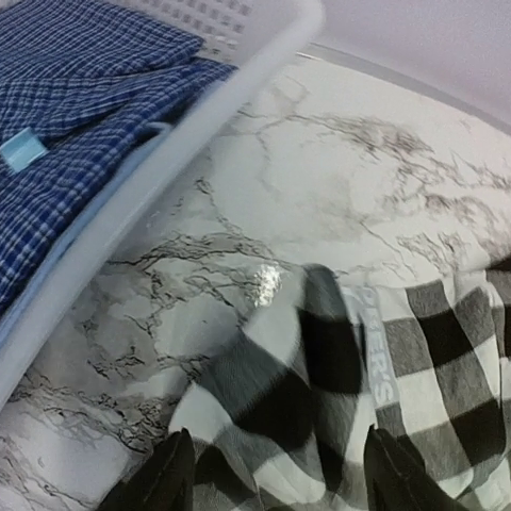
Which side of centre, right or left, is the only one the part of the blue checked cloth seen at column 79, row 71 is present in?
Answer:
left
Turning the image 90 degrees clockwise, in which half would the blue checked cloth seen at column 79, row 71 land, top or bottom?
Answer:
top
